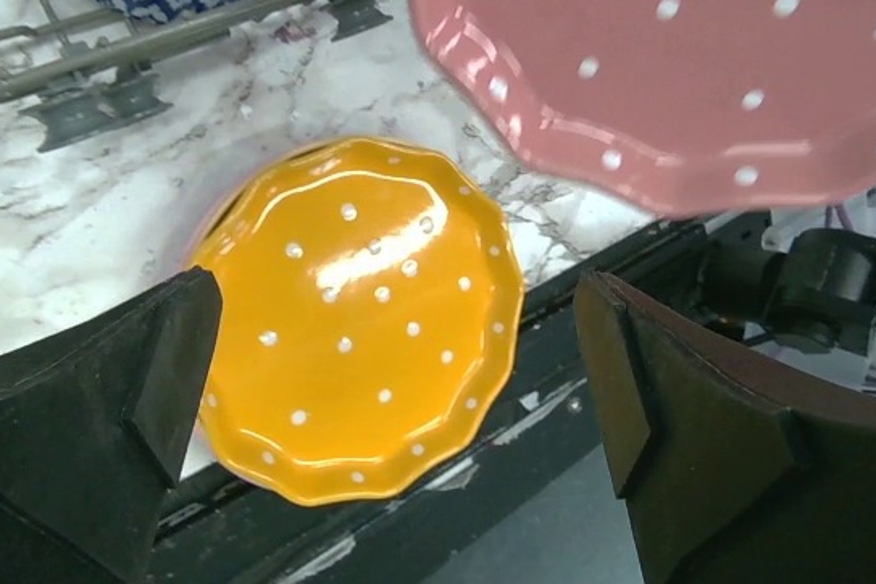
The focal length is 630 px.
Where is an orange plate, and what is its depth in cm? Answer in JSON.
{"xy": [363, 265], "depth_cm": 34.6}
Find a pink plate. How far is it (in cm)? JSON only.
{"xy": [683, 5], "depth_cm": 18.7}
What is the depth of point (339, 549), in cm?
38.4
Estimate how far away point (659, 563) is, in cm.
10.3
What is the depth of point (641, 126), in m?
0.207
